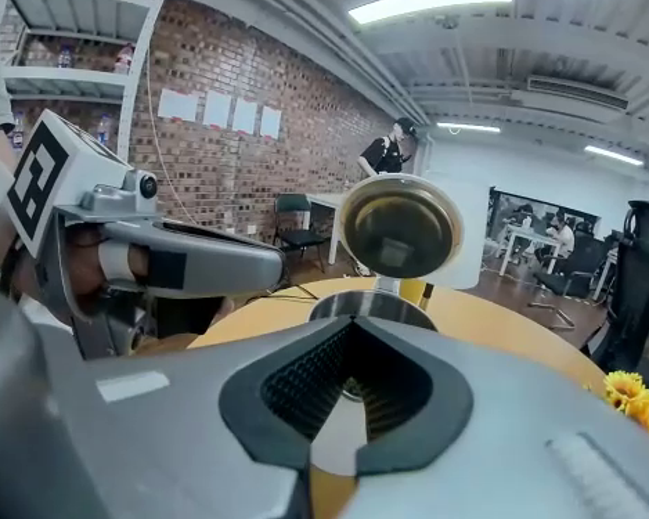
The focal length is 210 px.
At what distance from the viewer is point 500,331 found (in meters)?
0.483

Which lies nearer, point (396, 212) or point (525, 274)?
point (396, 212)

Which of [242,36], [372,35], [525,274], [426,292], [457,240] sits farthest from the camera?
[525,274]

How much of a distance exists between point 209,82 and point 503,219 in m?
5.698

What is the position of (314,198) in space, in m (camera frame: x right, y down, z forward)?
(-0.127, -0.719, 2.434)

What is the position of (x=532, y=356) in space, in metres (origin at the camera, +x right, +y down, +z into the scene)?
(0.510, 0.283, 0.377)

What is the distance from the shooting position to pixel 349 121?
8.497ft

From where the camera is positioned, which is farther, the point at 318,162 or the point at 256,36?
the point at 318,162

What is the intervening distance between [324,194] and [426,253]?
9.102 feet

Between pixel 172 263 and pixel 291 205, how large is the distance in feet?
7.490

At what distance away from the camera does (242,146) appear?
178.3cm

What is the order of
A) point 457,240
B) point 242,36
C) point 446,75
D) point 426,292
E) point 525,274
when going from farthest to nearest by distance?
point 525,274, point 446,75, point 242,36, point 426,292, point 457,240

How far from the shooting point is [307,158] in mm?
2395

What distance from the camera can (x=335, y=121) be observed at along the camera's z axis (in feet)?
7.965

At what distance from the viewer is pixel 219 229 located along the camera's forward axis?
6.487 ft

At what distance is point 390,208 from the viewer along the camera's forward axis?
0.628 feet

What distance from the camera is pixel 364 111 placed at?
270.6 centimetres

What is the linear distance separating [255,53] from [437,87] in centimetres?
273.7

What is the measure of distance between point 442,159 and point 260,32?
4374 millimetres

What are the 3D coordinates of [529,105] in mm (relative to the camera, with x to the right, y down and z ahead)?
(2846, -2038, 1571)

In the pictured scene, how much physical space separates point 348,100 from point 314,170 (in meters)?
1.170

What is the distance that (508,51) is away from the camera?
107.9cm

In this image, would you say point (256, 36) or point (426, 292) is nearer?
point (426, 292)
